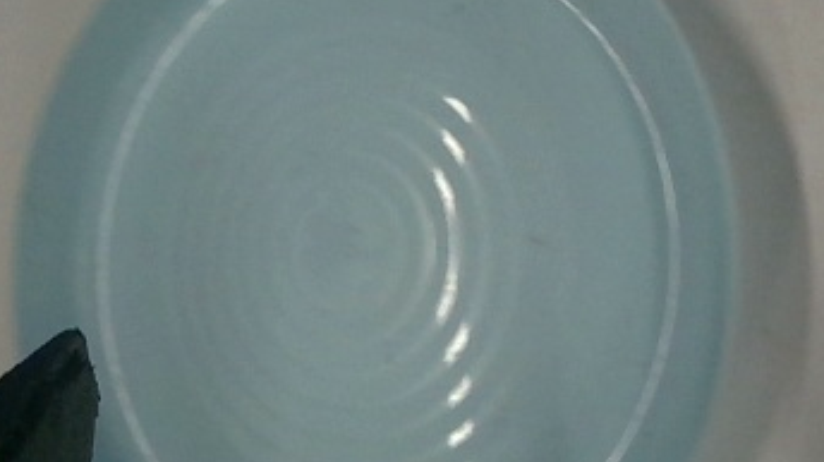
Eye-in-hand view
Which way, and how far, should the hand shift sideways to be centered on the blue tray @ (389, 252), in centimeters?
left: 1.4

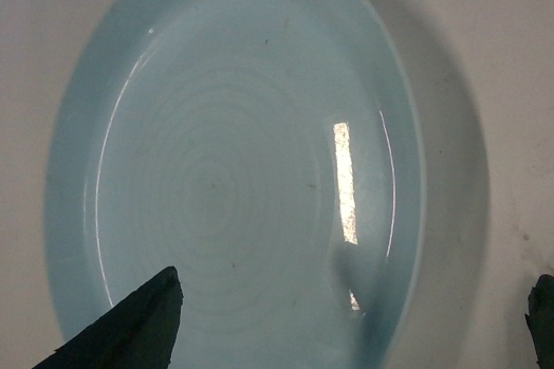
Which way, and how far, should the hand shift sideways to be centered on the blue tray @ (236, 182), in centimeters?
left: 4.0

